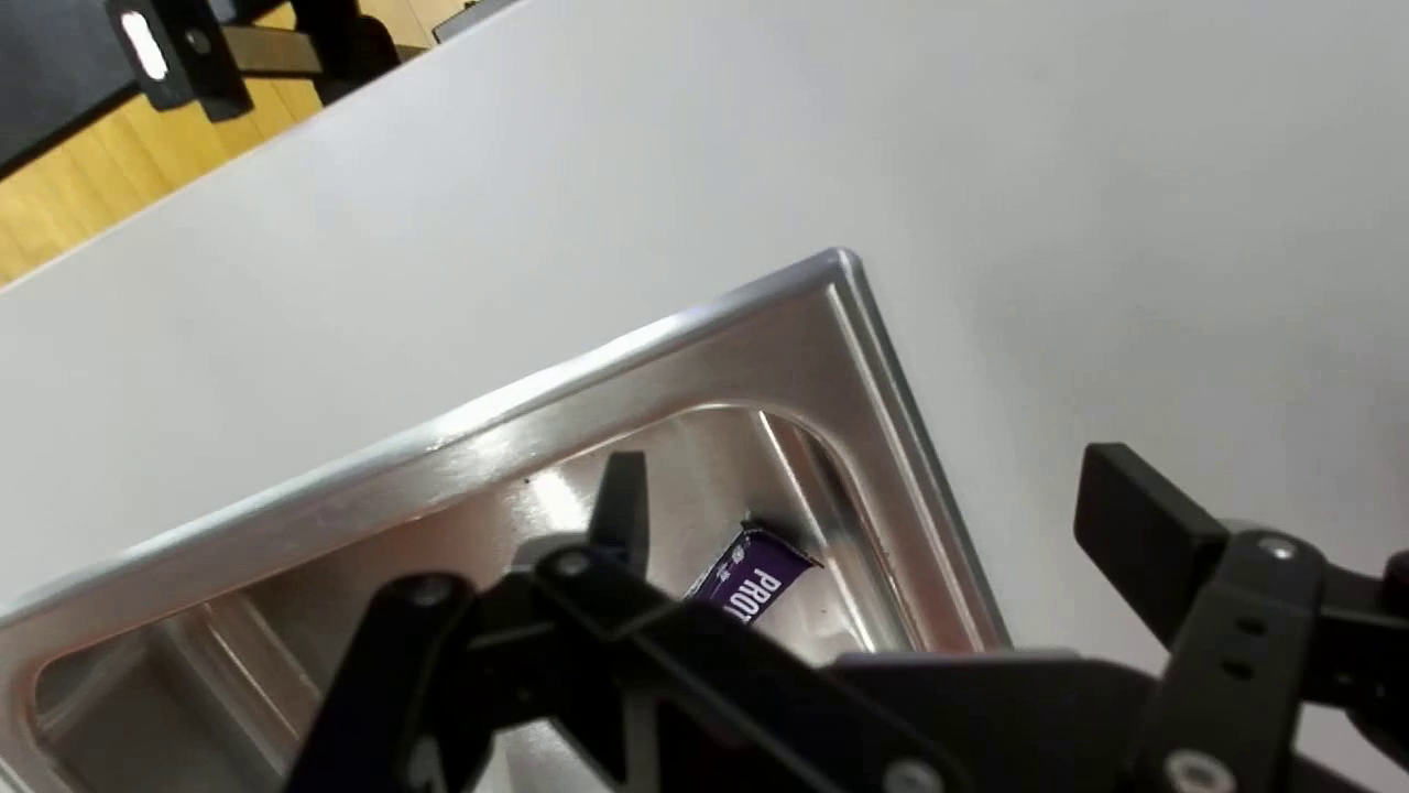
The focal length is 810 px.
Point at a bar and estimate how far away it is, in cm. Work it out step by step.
Location: (761, 572)
Endpoints: (722, 555), (776, 599)
Span in the image = sqrt((776 - 722)^2 + (599 - 555)^2) = 70 px
Real span: about 2.8 cm
Depth = focal length * real span / span in the image = 810 * 2.8 / 70 = 32.4 cm
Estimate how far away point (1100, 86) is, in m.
0.243
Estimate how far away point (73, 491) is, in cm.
33.3
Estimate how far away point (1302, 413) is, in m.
0.276
